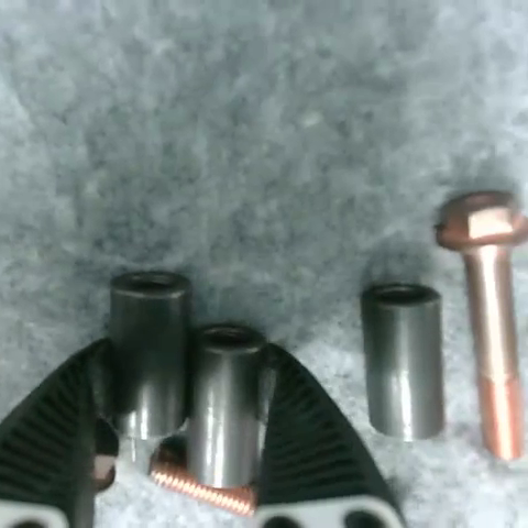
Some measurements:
how big is the spare sleeve at pixel (400, 359) lengthwise
Tell me briefly.
Answer: Tip to tip, the spare sleeve at pixel (400, 359) measures about 40 mm.
How far from the camera would you say the spare sleeve at pixel (400, 359) is? Tell me briefly.
Answer: The range from the camera to the spare sleeve at pixel (400, 359) is 123 mm.
